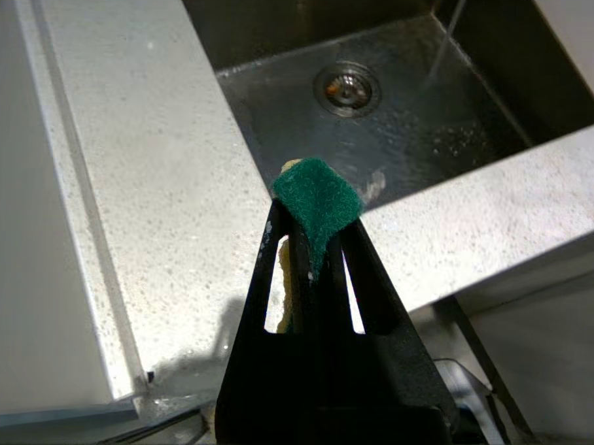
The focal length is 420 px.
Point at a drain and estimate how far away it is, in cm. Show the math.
Position in the image: (347, 89)
Opposite edges: (314, 89), (379, 89)
Size in pixels = 379 − 314 = 65 px
Physical size ≈ 11.9 cm
Depth = focal length × physical size / size in pixels = 420 × 11.9 / 65 = 76.9 cm
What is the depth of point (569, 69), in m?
0.57
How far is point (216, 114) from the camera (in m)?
0.43
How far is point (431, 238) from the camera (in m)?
0.41
